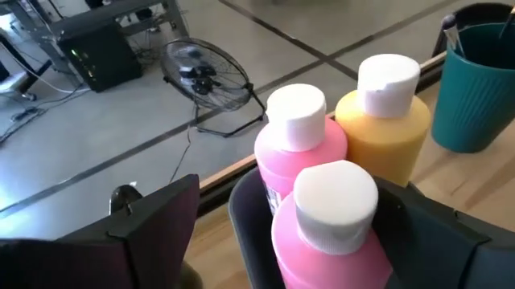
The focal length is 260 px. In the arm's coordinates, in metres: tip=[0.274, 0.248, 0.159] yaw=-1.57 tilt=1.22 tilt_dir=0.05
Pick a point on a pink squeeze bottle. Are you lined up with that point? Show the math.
Pink squeeze bottle: at (301, 140)
Going straight down, the gripper lands at: (283, 197)
Offset right in the picture ≈ 0.010 m
Offset up in the picture ≈ 0.020 m
Picture right, in the arm's axes = (cos(yaw), sin(yaw)) = (cos(-1.57), sin(-1.57)) = (0.001, -1.000)
Picture up, in the arm's axes = (-sin(yaw), cos(yaw)) = (1.000, 0.001)
Move = offset right · picture right + offset up · picture up = 0.010 · (0.001, -1.000) + 0.020 · (1.000, 0.001) = (0.020, -0.010) m
New position = tip + move = (0.274, 0.248) + (0.020, -0.010) = (0.294, 0.238) m
Length of the move = √(0.020² + (-0.010)²) = 0.022 m
Lined up (within 0.02 m)? 0.022 ≥ 0.02, so no
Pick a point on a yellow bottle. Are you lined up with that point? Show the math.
Yellow bottle: at (383, 116)
Going straight down, the gripper lands at: (283, 197)
Offset right in the picture ≈ 0.054 m
Offset up in the picture ≈ 0.039 m
Picture right, in the arm's axes = (cos(yaw), sin(yaw)) = (cos(-1.57), sin(-1.57)) = (0.001, -1.000)
Picture up, in the arm's axes = (-sin(yaw), cos(yaw)) = (1.000, 0.001)
Move = offset right · picture right + offset up · picture up = 0.054 · (0.001, -1.000) + 0.039 · (1.000, 0.001) = (0.039, -0.054) m
New position = tip + move = (0.274, 0.248) + (0.039, -0.054) = (0.313, 0.194) m
Length of the move = √(0.039² + (-0.054)²) = 0.067 m
Lined up (within 0.02 m)? 0.067 ≥ 0.02, so no
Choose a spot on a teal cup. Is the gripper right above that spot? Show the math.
Teal cup: at (475, 109)
Going straight down, the gripper lands at: (283, 197)
Offset right in the picture ≈ 0.174 m
Offset up in the picture ≈ 0.125 m
Picture right, in the arm's axes = (cos(yaw), sin(yaw)) = (cos(-1.57), sin(-1.57)) = (0.001, -1.000)
Picture up, in the arm's axes = (-sin(yaw), cos(yaw)) = (1.000, 0.001)
Move = offset right · picture right + offset up · picture up = 0.174 · (0.001, -1.000) + 0.125 · (1.000, 0.001) = (0.125, -0.174) m
New position = tip + move = (0.274, 0.248) + (0.125, -0.174) = (0.399, 0.074) m
Length of the move = √(0.125² + (-0.174)²) = 0.214 m
Lined up (within 0.02 m)? 0.214 ≥ 0.02, so no
